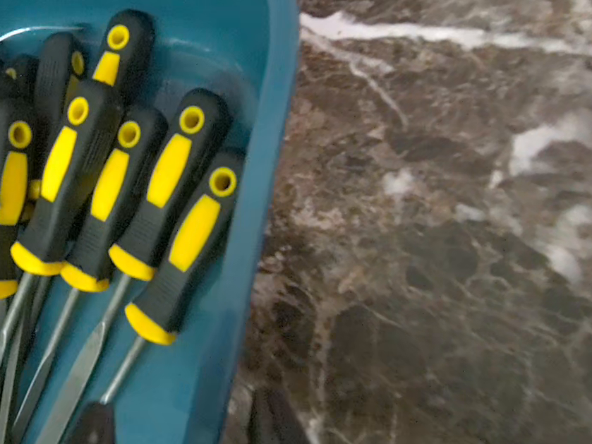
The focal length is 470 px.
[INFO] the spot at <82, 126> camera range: 5 in
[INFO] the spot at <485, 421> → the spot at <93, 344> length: 4 in
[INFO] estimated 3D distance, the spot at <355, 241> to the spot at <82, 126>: 4 in
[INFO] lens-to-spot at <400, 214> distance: 6 in
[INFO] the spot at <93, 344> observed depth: 6 in
